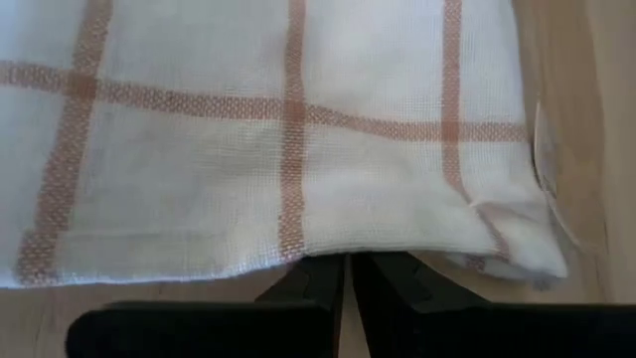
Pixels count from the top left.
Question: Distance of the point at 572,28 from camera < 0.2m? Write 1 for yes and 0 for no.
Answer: 1

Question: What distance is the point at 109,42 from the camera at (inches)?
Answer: about 3.8in

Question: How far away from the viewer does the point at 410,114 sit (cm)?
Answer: about 10.6cm

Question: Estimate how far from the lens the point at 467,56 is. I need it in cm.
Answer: about 11.0cm

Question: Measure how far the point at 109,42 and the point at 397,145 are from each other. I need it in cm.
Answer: about 9.3cm

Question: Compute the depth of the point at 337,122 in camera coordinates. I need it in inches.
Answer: about 4.0in

